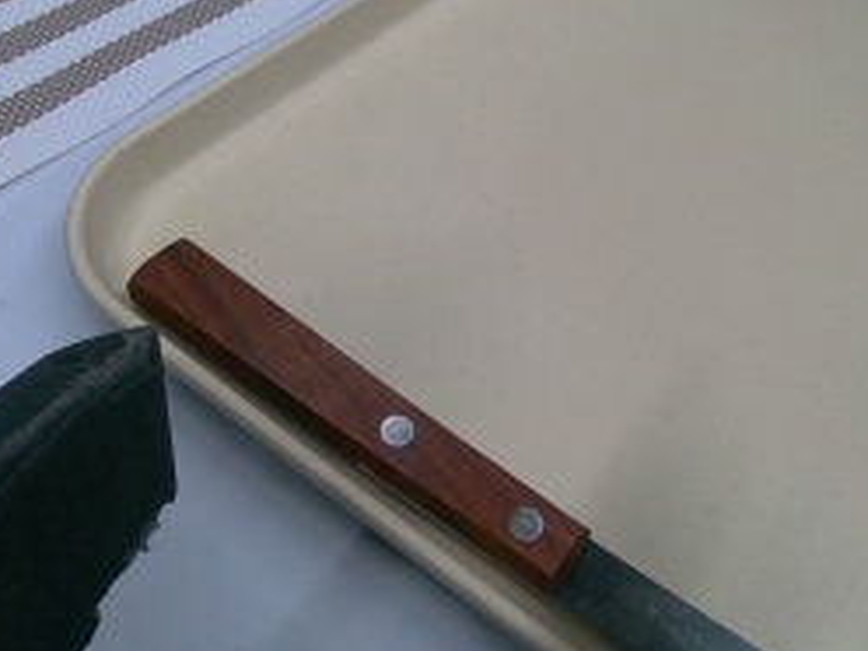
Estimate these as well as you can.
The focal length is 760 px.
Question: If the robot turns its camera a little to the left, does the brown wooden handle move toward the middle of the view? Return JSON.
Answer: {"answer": "yes"}

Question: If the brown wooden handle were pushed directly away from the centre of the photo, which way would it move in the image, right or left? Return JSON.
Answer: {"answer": "left"}

